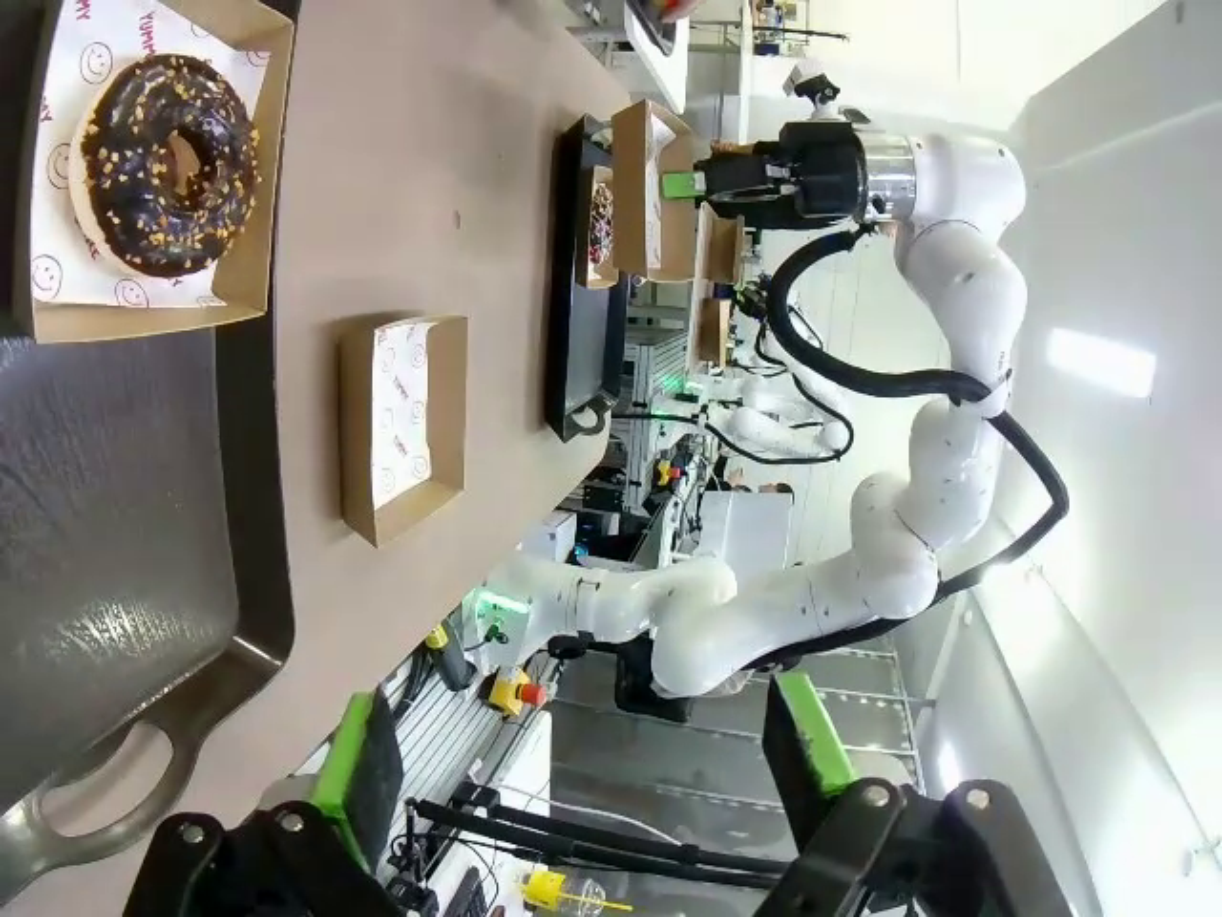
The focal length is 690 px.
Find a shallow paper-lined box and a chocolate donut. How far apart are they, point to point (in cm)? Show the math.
Shallow paper-lined box: at (396, 497), depth ≈ 50.2 cm
Chocolate donut: at (167, 224), depth ≈ 21.4 cm
Difference in the image plane ≈ 11.3 cm
Depth difference = 50.2 − 21.4 = 28.8 cm
Distance = √(difference in the image plane² + depth difference²) = √(11.3² + 28.8²) = 30.9 cm
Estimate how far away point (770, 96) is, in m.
3.600
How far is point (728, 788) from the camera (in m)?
3.874
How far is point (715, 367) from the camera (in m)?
2.995
